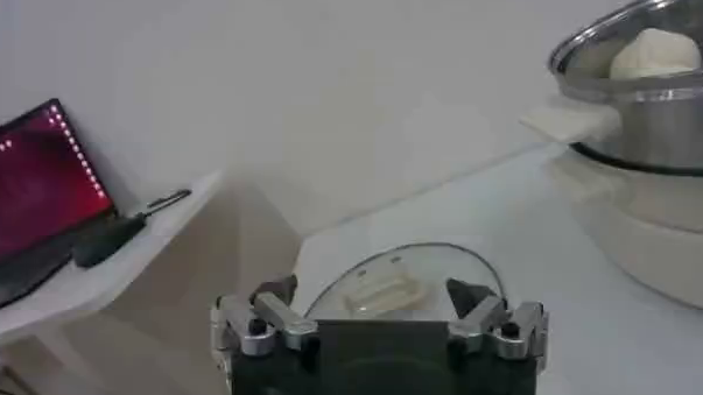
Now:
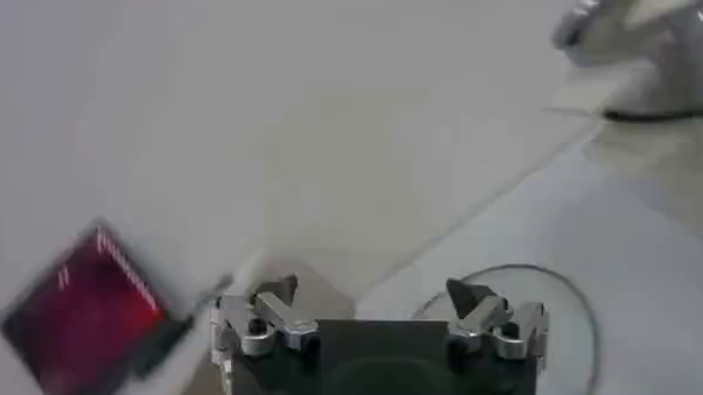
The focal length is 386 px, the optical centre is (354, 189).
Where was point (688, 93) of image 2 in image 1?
[638, 150]
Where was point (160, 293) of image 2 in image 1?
[110, 185]
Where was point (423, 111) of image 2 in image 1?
[413, 79]
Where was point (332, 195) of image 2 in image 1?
[305, 135]
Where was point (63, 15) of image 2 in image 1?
out of view
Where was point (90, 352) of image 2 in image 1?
[24, 225]
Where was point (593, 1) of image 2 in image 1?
[597, 32]
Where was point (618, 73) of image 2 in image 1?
[592, 115]
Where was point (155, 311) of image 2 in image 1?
[102, 198]
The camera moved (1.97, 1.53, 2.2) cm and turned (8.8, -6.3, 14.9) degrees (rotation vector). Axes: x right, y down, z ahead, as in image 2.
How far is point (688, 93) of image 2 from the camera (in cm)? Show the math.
Match in image 1: (638, 150)
Lens distortion: small
Without the rotation = (638, 150) rotated by (-8.8, 6.3, -14.9) degrees = (689, 125)
Parallax in y = 125 - 93 = 32 px
Pixels from centre = 125 - 189 = -64 px
Depth = (focal length * move down - pixels from centre * move ahead) / parallax = (386 * 1.53 - (-64) * 2.2) / 32 = (590.58 - (-140.8)) / 32 = 731.38 / 32 = 22.9 cm
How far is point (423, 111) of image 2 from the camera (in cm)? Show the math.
Match in image 1: (413, 79)
Lens distortion: small
Without the rotation = (413, 79) rotated by (-8.8, 6.3, -14.9) degrees = (432, 122)
Parallax in y = 122 - 111 = 11 px
Pixels from centre = 122 - 189 = -67 px
Depth = (focal length * move down - pixels from centre * move ahead) / parallax = (386 * 1.53 - (-67) * 2.2) / 11 = (590.58 - (-147.4)) / 11 = 737.98 / 11 = 67.1 cm
